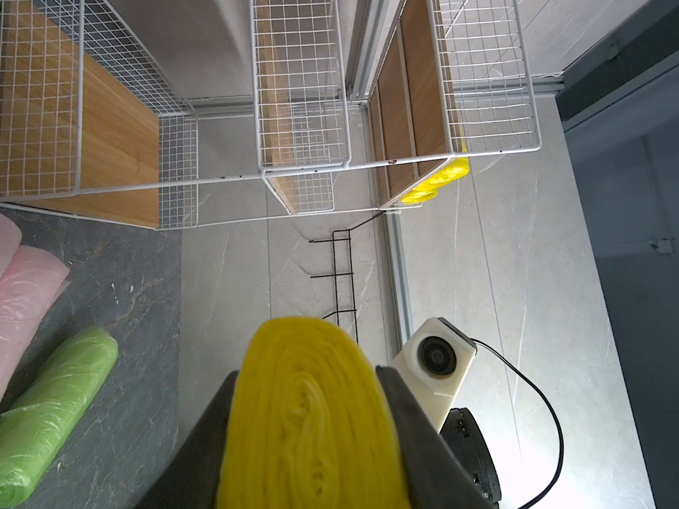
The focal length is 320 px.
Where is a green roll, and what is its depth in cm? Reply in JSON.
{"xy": [1, 474], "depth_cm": 23.5}
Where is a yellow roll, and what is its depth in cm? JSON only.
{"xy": [331, 456], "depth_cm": 6.6}
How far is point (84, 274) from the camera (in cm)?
38.5
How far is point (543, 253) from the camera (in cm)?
73.2
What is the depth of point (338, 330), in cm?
8.2
